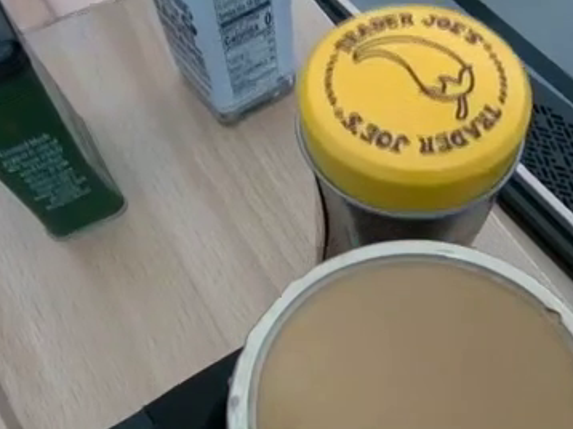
Looking at the image, the smooth jar lid at (424, 402) is positioned relative to the yellow-topped jar at (413, 88) in this vertical direction: down.
Horizontal centring requires the yellow-topped jar at (413, 88) to move toward the left.
